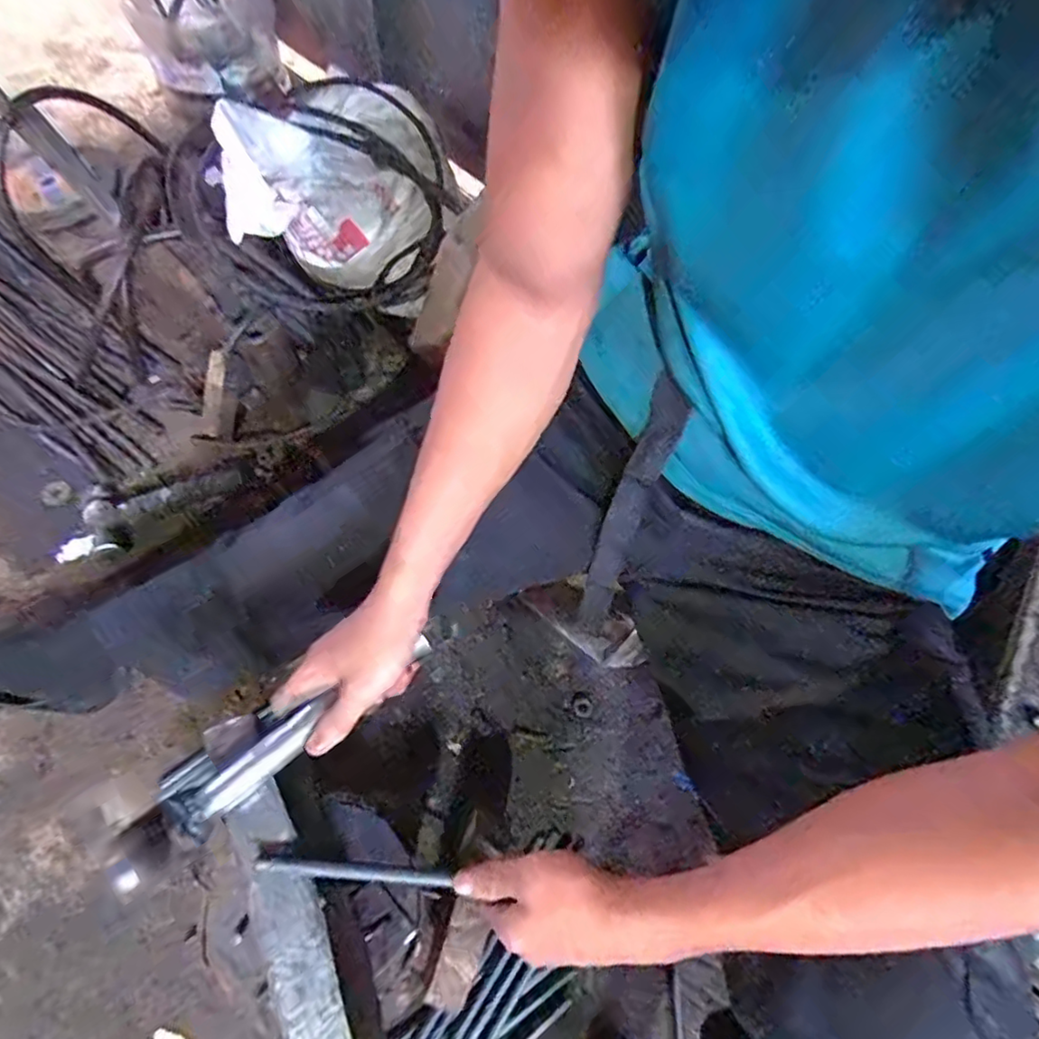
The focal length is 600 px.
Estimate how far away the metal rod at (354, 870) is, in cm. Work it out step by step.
Opposite edges: (255, 863), (453, 880)
Physical size ≈ 14.2 cm
Apparent size = √((453 − 255)² + (880 − 863)²) = 199 px
Distance = focal length × physical size / apparent size = 600 × 14.2 / 199 = 42.8 cm
